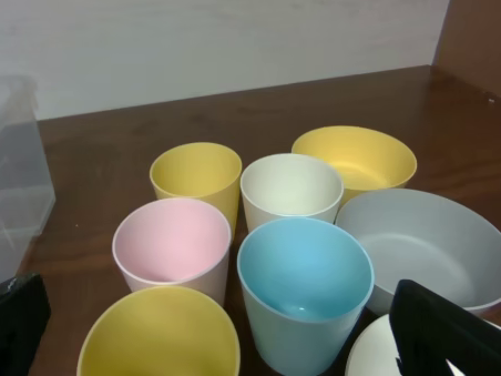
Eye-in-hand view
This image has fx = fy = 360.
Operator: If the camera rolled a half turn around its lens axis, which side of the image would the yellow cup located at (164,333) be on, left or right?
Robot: right
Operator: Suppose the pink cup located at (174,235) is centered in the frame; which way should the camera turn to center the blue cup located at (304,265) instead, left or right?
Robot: right
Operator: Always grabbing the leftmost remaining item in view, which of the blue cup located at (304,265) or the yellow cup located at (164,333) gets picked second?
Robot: the blue cup
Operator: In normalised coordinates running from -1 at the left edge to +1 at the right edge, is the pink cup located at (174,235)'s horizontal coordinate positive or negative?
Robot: negative
